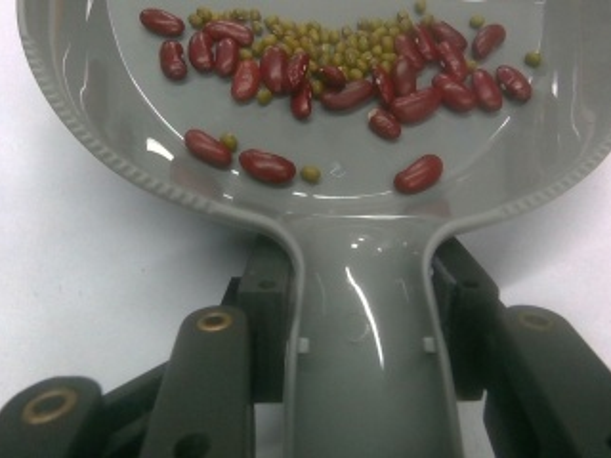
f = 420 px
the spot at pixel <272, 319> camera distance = 7.5 cm
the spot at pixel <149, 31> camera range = 13.4 cm
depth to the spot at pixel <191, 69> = 12.8 cm
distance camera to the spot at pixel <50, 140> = 13.6 cm
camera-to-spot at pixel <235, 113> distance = 12.2 cm
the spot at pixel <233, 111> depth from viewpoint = 12.3 cm
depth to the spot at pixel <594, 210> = 12.8 cm
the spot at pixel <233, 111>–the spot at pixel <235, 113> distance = 0.1 cm
